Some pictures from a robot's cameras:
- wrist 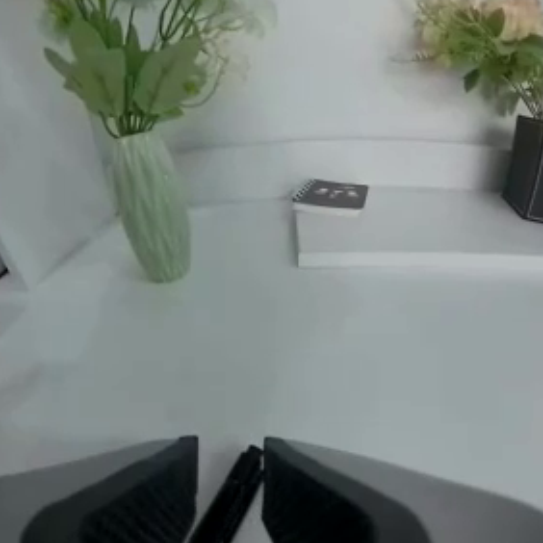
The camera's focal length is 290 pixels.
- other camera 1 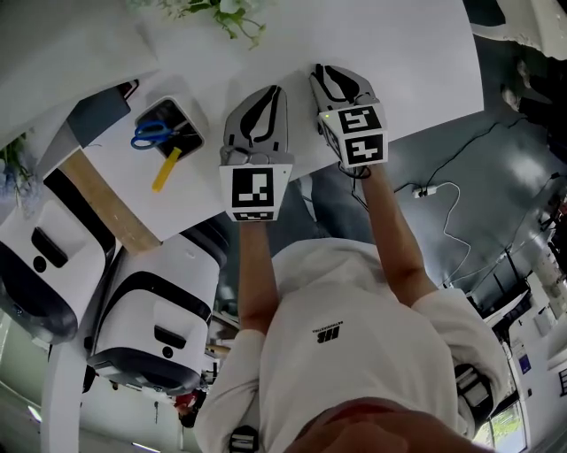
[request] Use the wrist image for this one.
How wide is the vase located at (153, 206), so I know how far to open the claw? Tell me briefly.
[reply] Measured across, the vase located at (153, 206) comes to 0.053m.
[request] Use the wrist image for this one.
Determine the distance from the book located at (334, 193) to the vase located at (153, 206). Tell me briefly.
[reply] The book located at (334, 193) and the vase located at (153, 206) are 0.231m apart.
